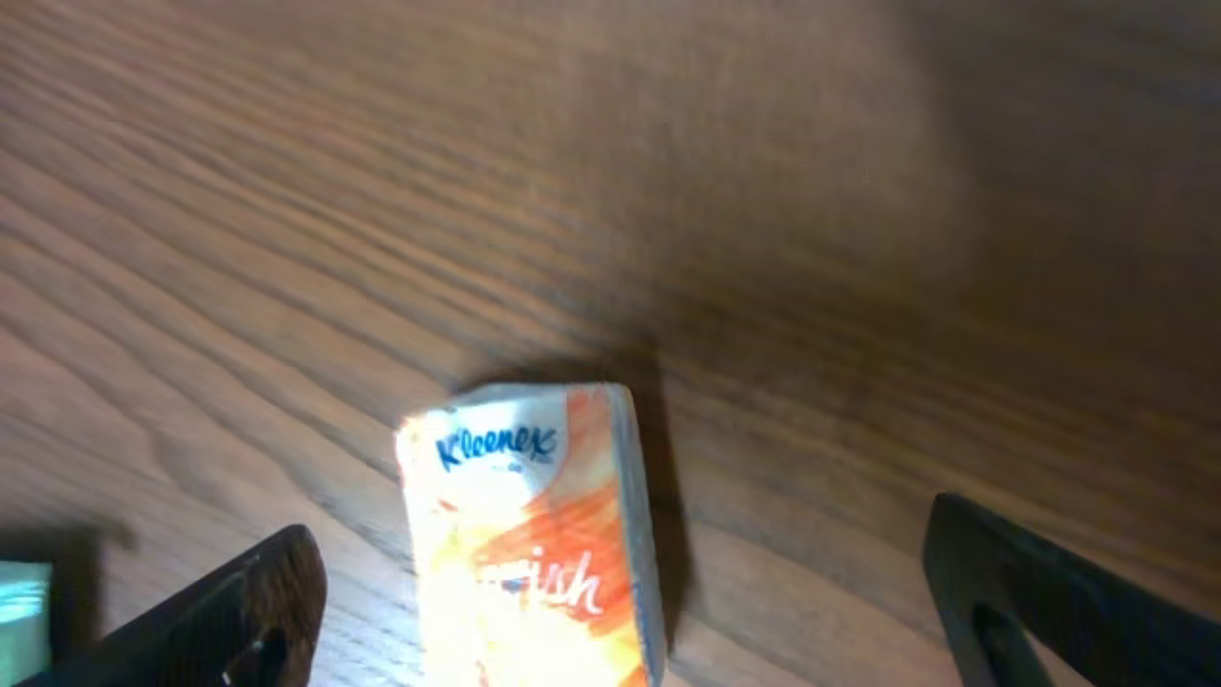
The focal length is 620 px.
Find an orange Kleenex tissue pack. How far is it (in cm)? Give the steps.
Location: (519, 458)
Endpoints: (414, 556), (649, 526)
Span in the image = sqrt((649 - 414)^2 + (556 - 526)^2) = 237 px
Actual span: about 5.5 cm
Distance from the camera = focal length * actual span / span in the image = 620 * 5.5 / 237 = 14.4 cm
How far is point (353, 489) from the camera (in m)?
0.172
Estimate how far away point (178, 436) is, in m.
0.180
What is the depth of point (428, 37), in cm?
18.1
